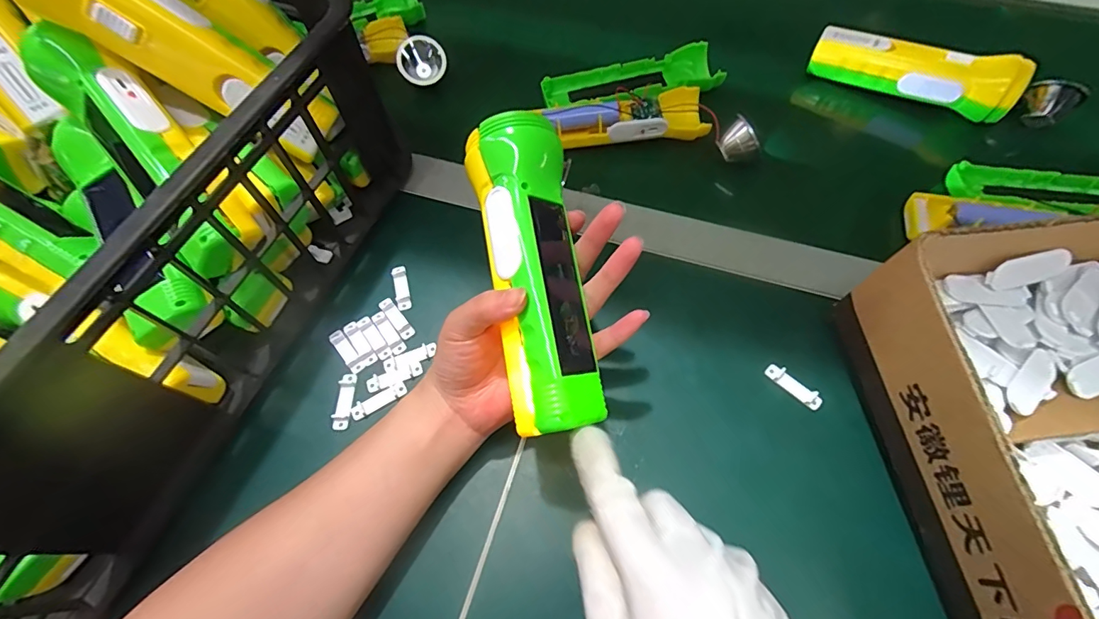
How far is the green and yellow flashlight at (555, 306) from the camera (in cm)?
25.3
